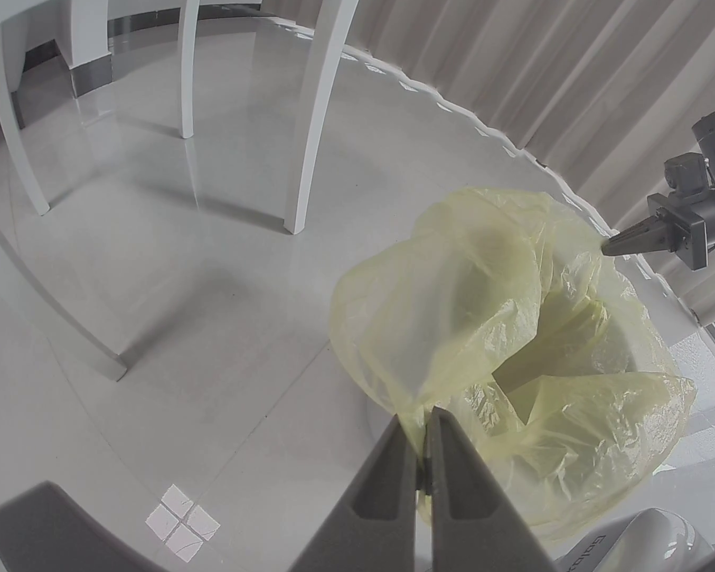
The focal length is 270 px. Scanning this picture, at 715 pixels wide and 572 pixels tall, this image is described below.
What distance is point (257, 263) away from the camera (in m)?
0.420

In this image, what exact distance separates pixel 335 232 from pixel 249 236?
0.147 meters

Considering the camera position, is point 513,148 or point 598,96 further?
point 513,148

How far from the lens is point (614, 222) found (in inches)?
35.23

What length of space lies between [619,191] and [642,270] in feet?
1.384

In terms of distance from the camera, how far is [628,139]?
2.212ft

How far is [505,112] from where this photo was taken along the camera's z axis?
3.168 ft

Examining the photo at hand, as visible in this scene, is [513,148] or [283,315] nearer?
[283,315]

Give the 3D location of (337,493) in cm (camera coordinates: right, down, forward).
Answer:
(-3.3, 24.2, 28.4)

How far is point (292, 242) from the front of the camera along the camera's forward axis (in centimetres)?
45.7

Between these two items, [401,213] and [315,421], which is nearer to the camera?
[315,421]

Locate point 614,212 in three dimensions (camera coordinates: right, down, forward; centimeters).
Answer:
(116.8, -33.5, 88.4)

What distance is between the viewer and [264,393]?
32.7cm

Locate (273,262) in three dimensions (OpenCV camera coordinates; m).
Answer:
(-0.131, -0.035, 0.427)

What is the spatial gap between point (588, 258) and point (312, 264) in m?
0.375

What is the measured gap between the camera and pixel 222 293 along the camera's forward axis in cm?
38.1

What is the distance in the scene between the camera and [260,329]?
369 mm

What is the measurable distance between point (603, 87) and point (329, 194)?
118.5 centimetres

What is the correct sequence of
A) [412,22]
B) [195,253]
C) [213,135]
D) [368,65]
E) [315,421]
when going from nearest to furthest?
[315,421] < [195,253] < [213,135] < [412,22] < [368,65]

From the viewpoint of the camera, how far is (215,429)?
0.954 ft

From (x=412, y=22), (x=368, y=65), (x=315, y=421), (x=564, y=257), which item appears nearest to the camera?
(x=564, y=257)

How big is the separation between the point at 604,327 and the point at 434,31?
138.6 centimetres

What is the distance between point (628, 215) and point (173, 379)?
1.577m
